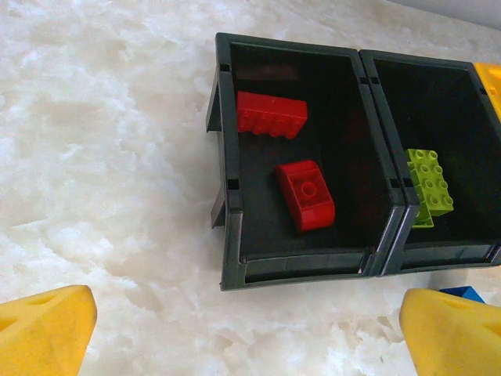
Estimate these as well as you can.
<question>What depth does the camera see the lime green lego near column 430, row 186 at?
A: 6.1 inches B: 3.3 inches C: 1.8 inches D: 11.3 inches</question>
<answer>D</answer>
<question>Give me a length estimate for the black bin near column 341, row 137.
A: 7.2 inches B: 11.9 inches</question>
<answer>A</answer>
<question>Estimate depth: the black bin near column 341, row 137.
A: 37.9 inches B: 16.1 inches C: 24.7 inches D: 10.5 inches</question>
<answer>D</answer>
